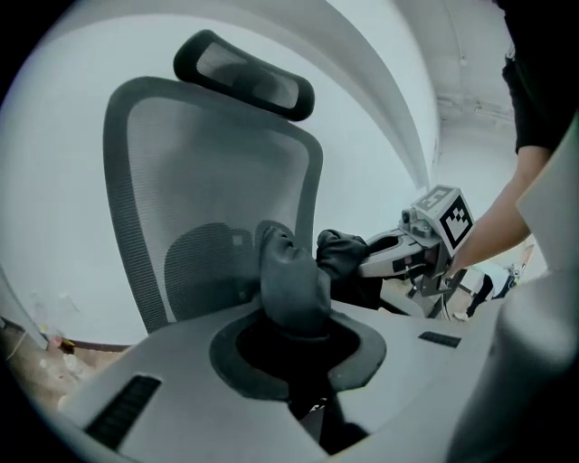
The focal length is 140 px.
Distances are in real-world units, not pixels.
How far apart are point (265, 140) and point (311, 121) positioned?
0.210 metres

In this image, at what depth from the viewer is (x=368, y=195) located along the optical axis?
0.651m

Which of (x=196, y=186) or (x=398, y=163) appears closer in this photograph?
(x=196, y=186)

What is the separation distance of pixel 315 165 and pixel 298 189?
0.106 metres

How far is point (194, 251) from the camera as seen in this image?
8.47 inches

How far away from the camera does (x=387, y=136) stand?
0.678 meters

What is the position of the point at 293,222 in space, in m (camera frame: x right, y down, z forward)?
(0.010, -0.025, 0.375)

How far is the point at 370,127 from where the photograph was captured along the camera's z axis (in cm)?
55.9

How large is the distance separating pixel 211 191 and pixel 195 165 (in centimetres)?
5.5

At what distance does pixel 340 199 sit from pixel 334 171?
112 millimetres

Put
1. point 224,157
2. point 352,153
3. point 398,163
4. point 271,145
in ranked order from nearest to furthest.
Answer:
point 224,157 → point 271,145 → point 352,153 → point 398,163

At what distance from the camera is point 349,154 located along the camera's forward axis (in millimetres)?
500

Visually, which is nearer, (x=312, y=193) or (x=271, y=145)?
(x=271, y=145)

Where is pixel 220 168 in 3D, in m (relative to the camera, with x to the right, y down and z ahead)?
(-0.134, -0.120, 0.232)

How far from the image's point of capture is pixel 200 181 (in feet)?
0.702

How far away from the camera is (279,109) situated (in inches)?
11.15

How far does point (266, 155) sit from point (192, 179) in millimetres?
170

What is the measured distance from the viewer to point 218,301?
0.232 meters

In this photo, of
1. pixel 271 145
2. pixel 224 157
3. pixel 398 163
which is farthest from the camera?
pixel 398 163

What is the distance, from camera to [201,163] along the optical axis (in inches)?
8.19

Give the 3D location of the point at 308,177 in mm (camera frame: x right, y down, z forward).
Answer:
(53, -157, 385)

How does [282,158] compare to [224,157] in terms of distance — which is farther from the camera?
[282,158]

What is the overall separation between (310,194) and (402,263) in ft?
1.004
